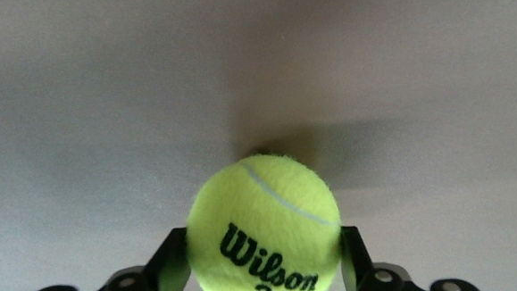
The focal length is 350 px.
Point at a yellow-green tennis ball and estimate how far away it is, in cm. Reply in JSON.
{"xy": [264, 224], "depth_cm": 12.7}
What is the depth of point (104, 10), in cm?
12.7
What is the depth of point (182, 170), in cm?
18.1
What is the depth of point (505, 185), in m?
0.176
